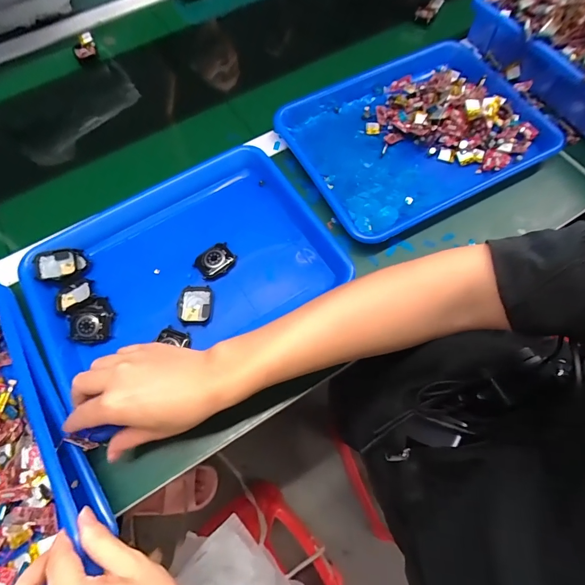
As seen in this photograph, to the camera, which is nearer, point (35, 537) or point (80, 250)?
point (35, 537)

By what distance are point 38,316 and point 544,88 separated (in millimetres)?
737

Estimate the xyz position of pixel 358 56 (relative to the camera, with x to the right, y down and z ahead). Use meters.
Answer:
(0.118, -0.425, 0.634)

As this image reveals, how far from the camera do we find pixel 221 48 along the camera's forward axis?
1109mm

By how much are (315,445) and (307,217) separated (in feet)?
2.647

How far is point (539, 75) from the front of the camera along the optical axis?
0.508 metres

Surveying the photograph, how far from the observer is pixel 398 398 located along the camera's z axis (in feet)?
1.641

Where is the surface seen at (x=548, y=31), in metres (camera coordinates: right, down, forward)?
(0.353, -0.360, 0.485)

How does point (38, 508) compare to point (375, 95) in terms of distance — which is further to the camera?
point (375, 95)

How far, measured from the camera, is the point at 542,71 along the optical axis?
0.504 meters

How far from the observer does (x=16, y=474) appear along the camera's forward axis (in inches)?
11.99

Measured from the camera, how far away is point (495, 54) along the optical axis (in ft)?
1.744

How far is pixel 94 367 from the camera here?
0.316 metres

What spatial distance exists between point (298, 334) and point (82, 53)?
621 millimetres

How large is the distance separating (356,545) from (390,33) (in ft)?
3.742

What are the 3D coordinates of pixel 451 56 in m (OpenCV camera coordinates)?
(0.251, -0.372, 0.554)

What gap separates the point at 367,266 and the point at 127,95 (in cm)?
66.3

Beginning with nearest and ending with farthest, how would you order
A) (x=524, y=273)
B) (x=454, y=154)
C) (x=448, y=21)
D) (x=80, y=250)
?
1. (x=524, y=273)
2. (x=80, y=250)
3. (x=454, y=154)
4. (x=448, y=21)

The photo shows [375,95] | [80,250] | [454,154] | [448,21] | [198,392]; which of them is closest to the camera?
[198,392]

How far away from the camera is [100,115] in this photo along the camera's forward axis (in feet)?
2.387

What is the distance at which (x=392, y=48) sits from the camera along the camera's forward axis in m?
0.635

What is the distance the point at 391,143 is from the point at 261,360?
366 mm

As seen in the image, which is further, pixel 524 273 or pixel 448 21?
pixel 448 21
